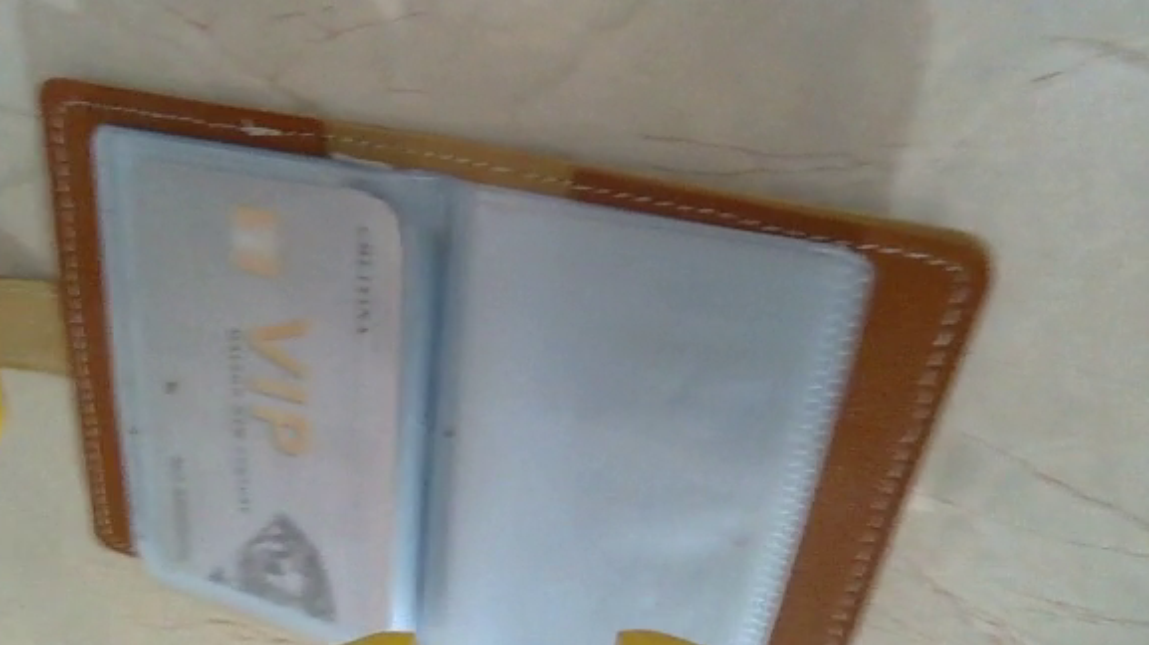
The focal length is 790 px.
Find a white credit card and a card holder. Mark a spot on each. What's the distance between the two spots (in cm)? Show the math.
White credit card: at (253, 279), depth ≈ 13.6 cm
Card holder: at (616, 419), depth ≈ 12.2 cm
Gap across the image ≈ 6.5 cm
Depth gap = 13.6 - 12.2 = 1.4 cm
Distance = √(gap across the image² + depth gap²) = √(6.5² + 1.4²) = 6.6 cm
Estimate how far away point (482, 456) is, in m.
0.13
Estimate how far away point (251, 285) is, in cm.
13.6
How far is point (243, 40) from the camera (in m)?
0.13
